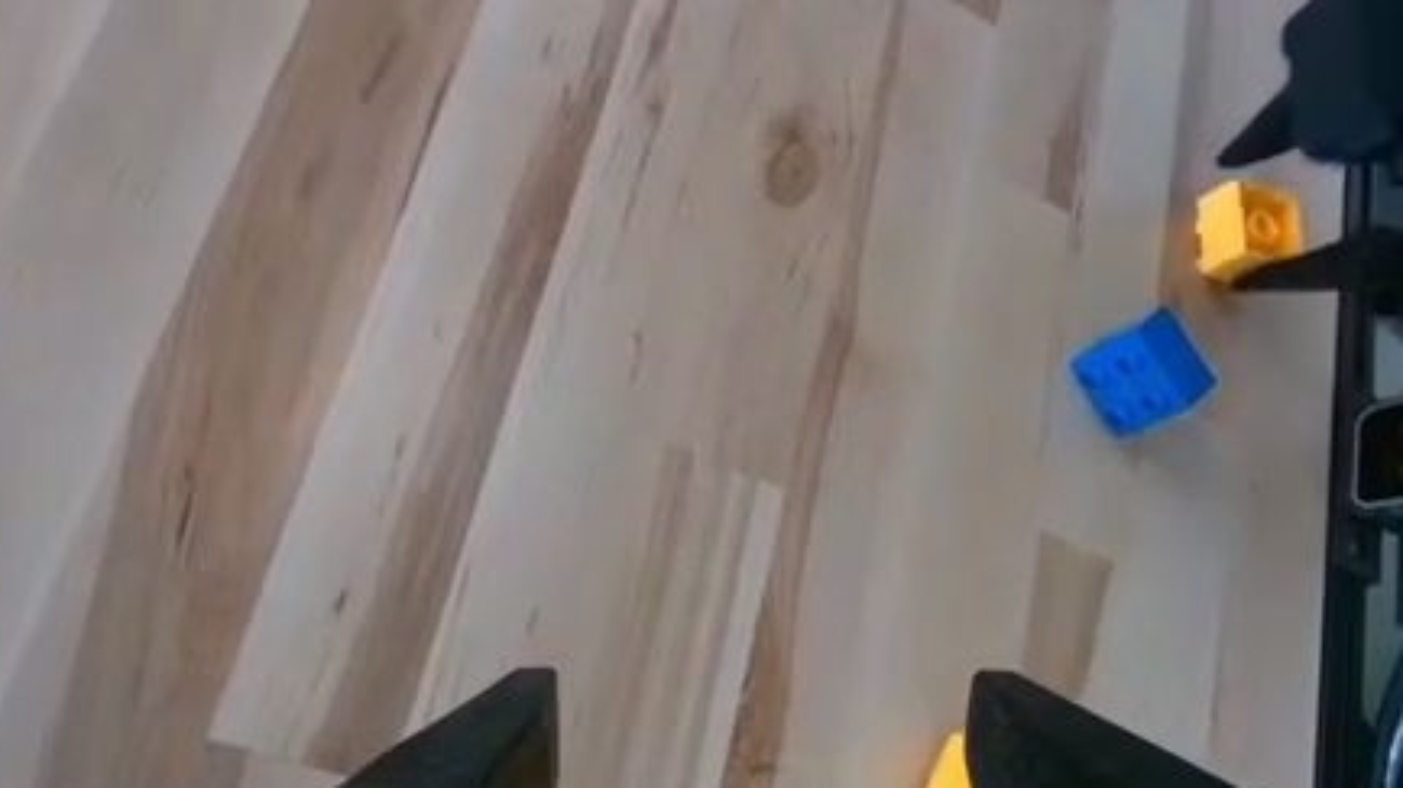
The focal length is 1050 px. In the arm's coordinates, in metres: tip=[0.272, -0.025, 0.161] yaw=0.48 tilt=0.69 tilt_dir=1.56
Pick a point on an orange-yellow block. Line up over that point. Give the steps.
Orange-yellow block: at (1249, 218)
Going straight down, the gripper lands at: (481, 774)
Gap right in the picture ≈ 0.269 m
Gap up in the picture ≈ 0.201 m
Picture right, in the arm's axes = (cos(yaw), sin(yaw)) = (cos(0.48), sin(0.48)) = (0.887, 0.462)
Picture up, in the arm's axes = (-sin(yaw), cos(yaw)) = (-0.462, 0.887)
Move = gap right · picture right + gap up · picture up = 0.269 · (0.887, 0.462) + 0.201 · (-0.462, 0.887) = (0.146, 0.303) m
Target = tip + move = (0.272, -0.025) + (0.146, 0.303) = (0.418, 0.278) m
Length of the move = √(0.146² + 0.303²) = 0.336 m
Lined up before the move (within 0.02 m)? 0.336 ≥ 0.02, so no
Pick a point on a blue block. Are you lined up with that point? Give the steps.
Blue block: at (1142, 371)
Going straight down, the gripper lands at: (481, 774)
Gap right in the picture ≈ 0.208 m
Gap up in the picture ≈ 0.132 m
Picture right, in the arm's axes = (cos(yaw), sin(yaw)) = (cos(0.48), sin(0.48)) = (0.887, 0.462)
Picture up, in the arm's axes = (-sin(yaw), cos(yaw)) = (-0.462, 0.887)
Move = gap right · picture right + gap up · picture up = 0.208 · (0.887, 0.462) + 0.132 · (-0.462, 0.887) = (0.124, 0.213) m
Target = tip + move = (0.272, -0.025) + (0.124, 0.213) = (0.396, 0.188) m
Length of the move = √(0.124² + 0.213²) = 0.246 m
Lined up (within 0.02 m)? 0.246 ≥ 0.02, so no
